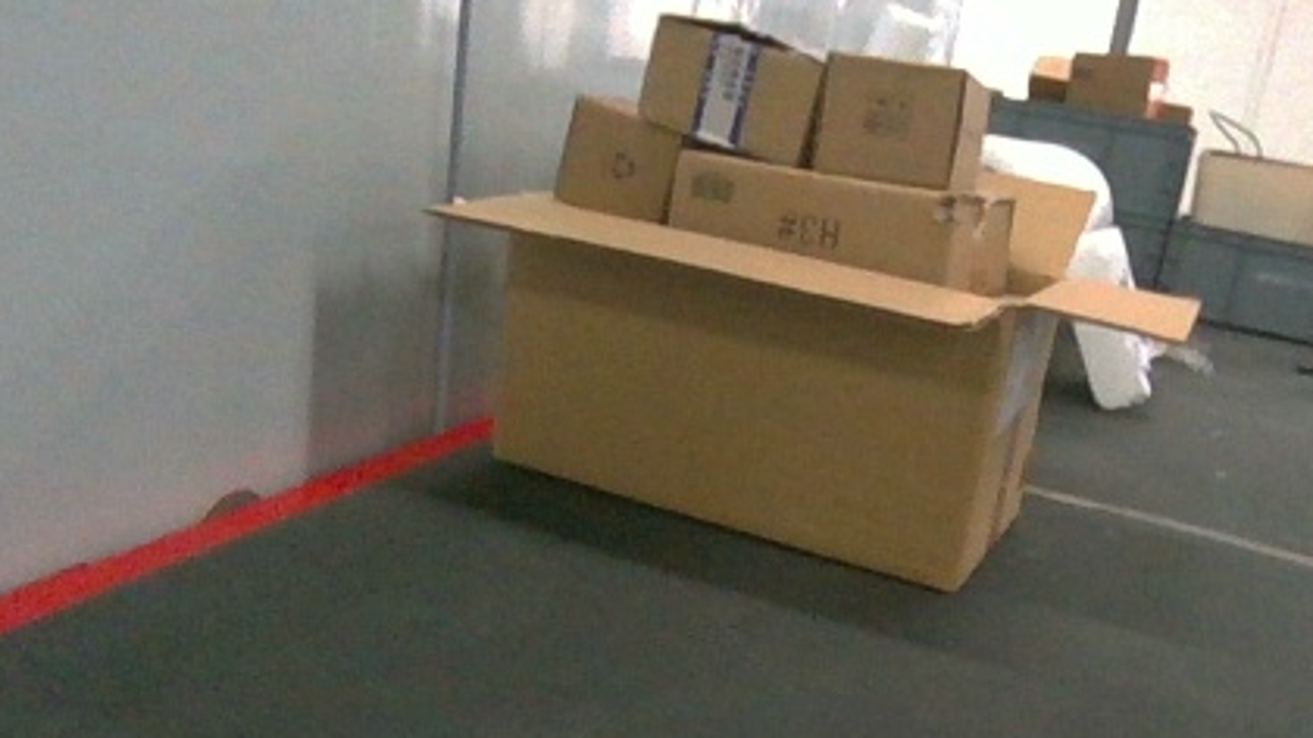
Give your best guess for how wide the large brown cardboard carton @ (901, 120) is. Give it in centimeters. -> 9.8cm
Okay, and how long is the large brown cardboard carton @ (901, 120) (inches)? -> 5.6in
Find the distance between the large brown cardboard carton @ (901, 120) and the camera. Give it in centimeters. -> 105.1cm
